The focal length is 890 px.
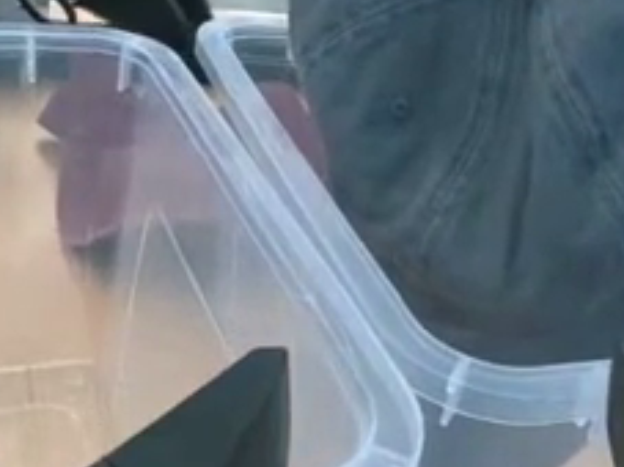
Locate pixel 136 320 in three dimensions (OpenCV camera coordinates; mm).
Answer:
(-70, 35, 363)

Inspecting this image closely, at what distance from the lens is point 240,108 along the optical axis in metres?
0.28

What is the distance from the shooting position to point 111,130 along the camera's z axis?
1.182 feet

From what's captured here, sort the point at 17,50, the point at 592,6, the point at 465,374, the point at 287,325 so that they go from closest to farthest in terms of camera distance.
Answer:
the point at 465,374, the point at 287,325, the point at 592,6, the point at 17,50

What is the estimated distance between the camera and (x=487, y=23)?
310 mm

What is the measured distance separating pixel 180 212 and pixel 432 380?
13.4 cm

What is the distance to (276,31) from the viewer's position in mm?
384

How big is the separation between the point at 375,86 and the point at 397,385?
159mm

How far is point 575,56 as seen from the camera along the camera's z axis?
0.29 metres

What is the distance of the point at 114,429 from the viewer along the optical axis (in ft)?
1.22

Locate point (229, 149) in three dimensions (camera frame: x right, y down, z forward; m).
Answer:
(-0.025, -0.026, 0.278)

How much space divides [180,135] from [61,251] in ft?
0.35

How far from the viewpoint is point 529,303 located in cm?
31.3

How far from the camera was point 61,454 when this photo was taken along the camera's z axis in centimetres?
35.5

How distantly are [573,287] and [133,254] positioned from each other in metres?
0.17

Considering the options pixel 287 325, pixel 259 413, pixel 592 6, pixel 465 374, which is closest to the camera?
pixel 259 413

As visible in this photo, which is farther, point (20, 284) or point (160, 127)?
point (20, 284)

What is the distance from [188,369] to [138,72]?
113 millimetres

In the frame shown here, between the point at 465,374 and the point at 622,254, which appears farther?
the point at 622,254

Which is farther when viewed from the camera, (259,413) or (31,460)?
(31,460)

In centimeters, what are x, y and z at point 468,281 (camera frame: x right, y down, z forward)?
(5.6, 1.7, 31.8)

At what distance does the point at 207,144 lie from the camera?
0.28 metres
